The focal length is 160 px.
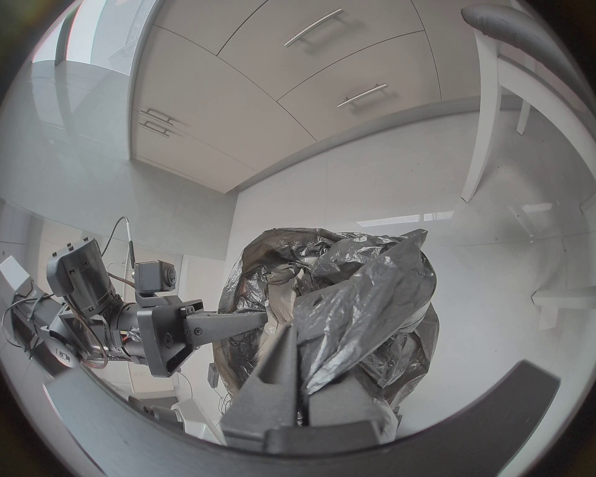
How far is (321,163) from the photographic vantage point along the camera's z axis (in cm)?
67.6

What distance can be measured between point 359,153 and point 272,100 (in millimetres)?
368

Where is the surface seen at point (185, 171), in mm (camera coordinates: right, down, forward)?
(-639, -385, 768)

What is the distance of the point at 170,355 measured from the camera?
82mm

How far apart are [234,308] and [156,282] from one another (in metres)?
0.078

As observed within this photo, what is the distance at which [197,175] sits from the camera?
2.688 ft

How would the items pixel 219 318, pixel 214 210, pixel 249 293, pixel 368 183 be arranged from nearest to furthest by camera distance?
pixel 219 318
pixel 249 293
pixel 368 183
pixel 214 210

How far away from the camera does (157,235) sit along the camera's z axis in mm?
715

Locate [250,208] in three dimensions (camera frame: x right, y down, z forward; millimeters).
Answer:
(-297, -190, 990)

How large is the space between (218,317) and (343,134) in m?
0.695

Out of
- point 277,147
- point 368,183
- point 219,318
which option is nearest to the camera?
point 219,318

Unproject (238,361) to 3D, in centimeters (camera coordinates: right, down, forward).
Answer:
(-5.8, 12.1, 13.0)

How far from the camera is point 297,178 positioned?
760mm

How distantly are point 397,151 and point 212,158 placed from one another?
79.6 centimetres

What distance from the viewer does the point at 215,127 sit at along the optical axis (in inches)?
19.58

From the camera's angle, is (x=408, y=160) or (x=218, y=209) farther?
(x=218, y=209)

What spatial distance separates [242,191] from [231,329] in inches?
44.80

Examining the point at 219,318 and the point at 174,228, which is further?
the point at 174,228

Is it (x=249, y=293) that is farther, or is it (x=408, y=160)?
(x=408, y=160)

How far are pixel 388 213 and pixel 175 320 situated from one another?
1.746ft

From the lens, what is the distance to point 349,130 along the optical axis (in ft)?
1.740

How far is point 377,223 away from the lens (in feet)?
1.536

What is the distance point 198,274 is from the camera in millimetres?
1395
